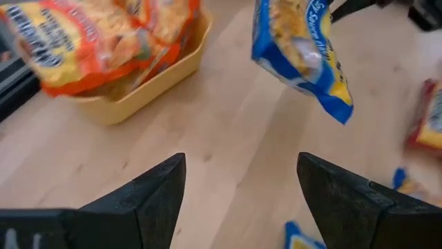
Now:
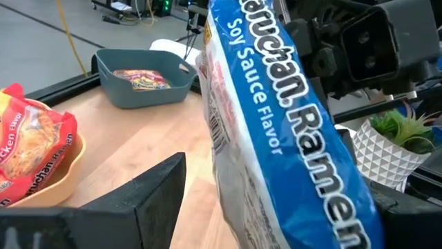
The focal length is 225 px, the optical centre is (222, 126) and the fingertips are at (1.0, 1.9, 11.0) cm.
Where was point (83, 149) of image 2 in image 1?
[211, 22]
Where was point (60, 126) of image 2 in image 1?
[188, 1]
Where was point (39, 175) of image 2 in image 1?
[181, 46]
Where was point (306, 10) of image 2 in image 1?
out of view
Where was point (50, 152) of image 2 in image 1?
[183, 26]
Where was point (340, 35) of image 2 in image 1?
out of view
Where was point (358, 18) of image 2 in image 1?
out of view
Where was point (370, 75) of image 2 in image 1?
out of view
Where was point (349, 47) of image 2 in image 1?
out of view
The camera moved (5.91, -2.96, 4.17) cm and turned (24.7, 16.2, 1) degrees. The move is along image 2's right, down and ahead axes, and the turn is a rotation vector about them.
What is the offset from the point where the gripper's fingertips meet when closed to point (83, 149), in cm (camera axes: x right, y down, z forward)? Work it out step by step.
Same point in image 1: (211, 22)
Lens distortion: small
Without the rotation = (211, 22) rotated by (-24.7, -16.2, -1) degrees = (147, 124)
Parallax in x = 147 − 83 = 64 px
Pixels from centre = 147 − 222 = -75 px
Depth = (focal length × move right − pixels from centre × move ahead) / parallax = (225 × 5.91 − (-75) × 4.17) / 64 = (1329.75 − (-312.75)) / 64 = 1642.5 / 64 = 25.7 cm
Right of the camera ≈ -16.1 cm
Down from the camera ≈ 2.7 cm
From the fingertips = (right, down, depth) − fingertips = (-16.1, 2.7, 25.7) − (1.0, 1.9, 11.0) = (-17.1, 0.8, 14.7) cm
If I closed now, would that point be between the fingertips? no
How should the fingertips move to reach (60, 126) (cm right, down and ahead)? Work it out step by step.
Same point in image 1: (188, 1)
Lens distortion: small
Without the rotation = (188, 1) rotated by (-24.7, -16.2, -1) degrees = (125, 105)
Parallax in x = 125 − 60 = 65 px
Pixels from centre = 125 − 222 = -97 px
Depth = (focal length × move right − pixels from centre × move ahead) / parallax = (225 × 5.91 − (-97) × 4.17) / 65 = (1329.75 − (-404.49)) / 65 = 1734.24 / 65 = 26.7 cm
Right of the camera ≈ -19.6 cm
Down from the camera ≈ -0.1 cm
From the fingertips = (right, down, depth) − fingertips = (-19.6, -0.1, 26.7) − (1.0, 1.9, 11.0) = (-20.6, -2.0, 15.7) cm
If I closed now, would that point be between the fingertips? no
